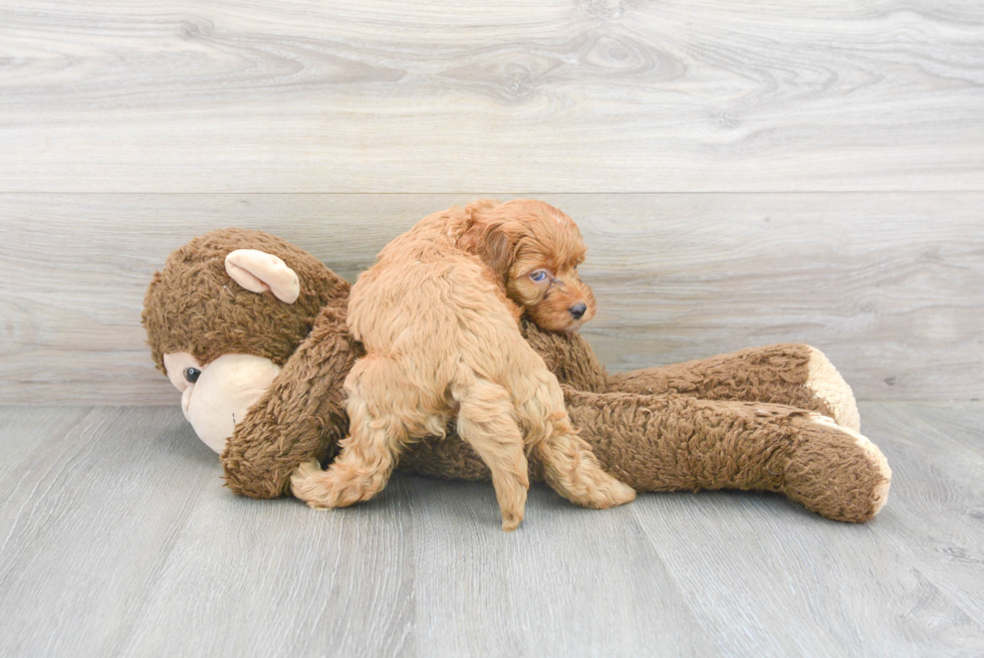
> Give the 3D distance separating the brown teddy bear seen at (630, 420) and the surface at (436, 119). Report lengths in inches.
15.2 in
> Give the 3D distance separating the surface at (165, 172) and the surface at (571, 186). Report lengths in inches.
16.9 in
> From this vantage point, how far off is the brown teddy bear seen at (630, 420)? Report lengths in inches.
35.6 in
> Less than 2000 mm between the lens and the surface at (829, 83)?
yes
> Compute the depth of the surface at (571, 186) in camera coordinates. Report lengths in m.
1.091 m
